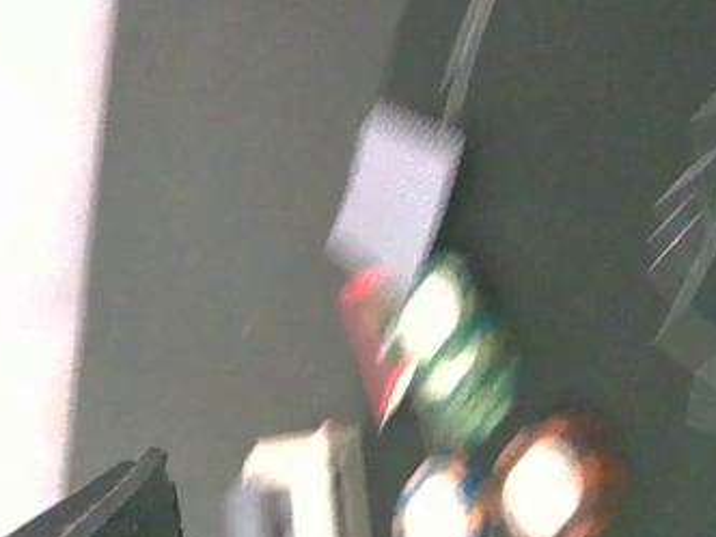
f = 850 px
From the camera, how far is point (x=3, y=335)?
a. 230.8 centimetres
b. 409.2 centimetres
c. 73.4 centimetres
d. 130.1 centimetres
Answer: c. 73.4 centimetres
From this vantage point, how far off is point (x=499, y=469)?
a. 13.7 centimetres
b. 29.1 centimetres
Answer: b. 29.1 centimetres
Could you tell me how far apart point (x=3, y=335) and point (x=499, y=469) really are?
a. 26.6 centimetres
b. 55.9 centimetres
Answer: b. 55.9 centimetres
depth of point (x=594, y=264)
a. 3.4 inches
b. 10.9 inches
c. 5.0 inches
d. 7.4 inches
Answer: b. 10.9 inches
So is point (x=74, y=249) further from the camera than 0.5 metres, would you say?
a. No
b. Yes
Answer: b. Yes
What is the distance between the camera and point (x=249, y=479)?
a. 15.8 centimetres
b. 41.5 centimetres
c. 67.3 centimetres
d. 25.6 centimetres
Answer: b. 41.5 centimetres
